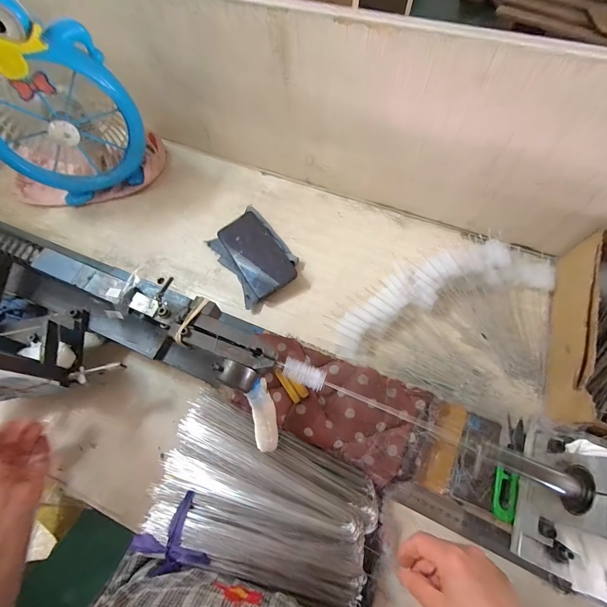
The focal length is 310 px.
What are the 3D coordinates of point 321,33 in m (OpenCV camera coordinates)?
(0.022, -0.338, 0.385)

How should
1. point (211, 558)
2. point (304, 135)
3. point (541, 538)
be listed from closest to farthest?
1. point (541, 538)
2. point (211, 558)
3. point (304, 135)

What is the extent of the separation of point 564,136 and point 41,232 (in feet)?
2.90

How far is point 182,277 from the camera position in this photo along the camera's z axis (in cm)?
54.7

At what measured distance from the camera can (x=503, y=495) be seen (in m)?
0.35

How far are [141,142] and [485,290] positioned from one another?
660mm

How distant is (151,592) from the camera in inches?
9.60

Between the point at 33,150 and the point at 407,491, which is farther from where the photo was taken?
the point at 33,150

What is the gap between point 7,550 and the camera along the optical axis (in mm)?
299

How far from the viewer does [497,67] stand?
1.133ft

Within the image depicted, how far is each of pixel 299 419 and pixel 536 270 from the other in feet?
1.41

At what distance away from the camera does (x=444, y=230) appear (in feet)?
1.83

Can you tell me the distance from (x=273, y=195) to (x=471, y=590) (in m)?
0.60

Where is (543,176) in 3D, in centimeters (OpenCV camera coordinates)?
(33.5, -17.8, 43.1)

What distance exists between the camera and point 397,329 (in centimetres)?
48.3

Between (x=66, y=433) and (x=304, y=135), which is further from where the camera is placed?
(x=304, y=135)

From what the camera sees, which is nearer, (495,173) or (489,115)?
(489,115)

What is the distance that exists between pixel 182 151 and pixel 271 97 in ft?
0.84

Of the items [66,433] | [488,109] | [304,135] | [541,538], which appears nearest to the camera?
[541,538]

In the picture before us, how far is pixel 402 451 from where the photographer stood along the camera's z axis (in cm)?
36.1

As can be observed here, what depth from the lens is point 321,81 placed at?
442mm

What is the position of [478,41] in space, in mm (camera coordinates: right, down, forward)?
(190, -285, 334)

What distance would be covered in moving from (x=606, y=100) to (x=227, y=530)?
0.64 metres
